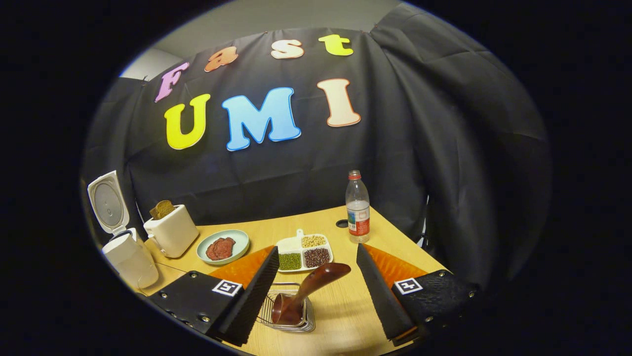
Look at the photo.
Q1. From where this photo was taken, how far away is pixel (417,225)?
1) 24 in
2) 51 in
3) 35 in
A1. 1)

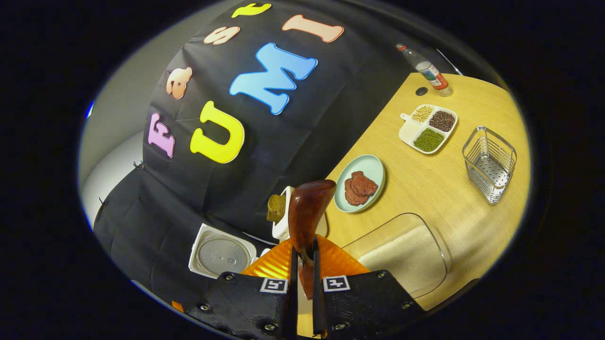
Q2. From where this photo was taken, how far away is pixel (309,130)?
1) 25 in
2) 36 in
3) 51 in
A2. 1)

